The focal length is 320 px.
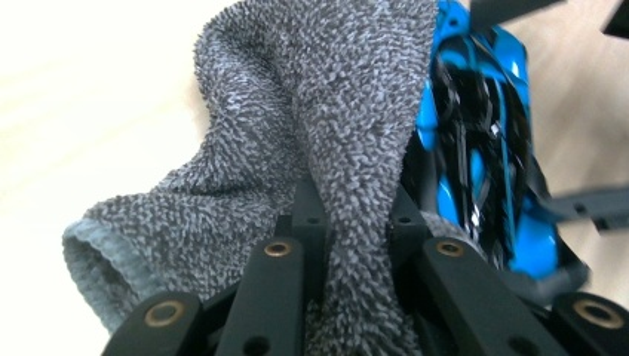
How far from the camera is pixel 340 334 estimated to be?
0.217 ft

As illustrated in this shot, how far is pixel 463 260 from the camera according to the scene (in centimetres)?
6.3

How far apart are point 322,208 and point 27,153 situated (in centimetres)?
10.3

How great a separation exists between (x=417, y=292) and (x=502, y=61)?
134 mm

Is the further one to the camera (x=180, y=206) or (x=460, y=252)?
(x=180, y=206)

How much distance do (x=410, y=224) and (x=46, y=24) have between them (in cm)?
14.9

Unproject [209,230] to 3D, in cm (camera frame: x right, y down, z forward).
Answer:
(-2.9, 1.5, 9.0)

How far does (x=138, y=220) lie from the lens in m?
0.08

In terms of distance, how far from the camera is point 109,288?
3.38 inches

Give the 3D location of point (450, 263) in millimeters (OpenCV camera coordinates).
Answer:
(26, 16, 62)

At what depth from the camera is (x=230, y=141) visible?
98 millimetres

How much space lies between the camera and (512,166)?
0.398 feet

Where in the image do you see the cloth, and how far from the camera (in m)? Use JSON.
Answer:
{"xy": [327, 111], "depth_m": 0.081}

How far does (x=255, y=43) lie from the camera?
101 mm

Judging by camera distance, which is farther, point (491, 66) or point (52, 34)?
point (491, 66)

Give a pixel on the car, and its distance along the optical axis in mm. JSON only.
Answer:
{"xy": [481, 165], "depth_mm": 118}

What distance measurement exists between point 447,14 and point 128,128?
153 millimetres

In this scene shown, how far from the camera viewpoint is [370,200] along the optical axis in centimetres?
7.2

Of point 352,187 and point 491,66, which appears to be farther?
point 491,66
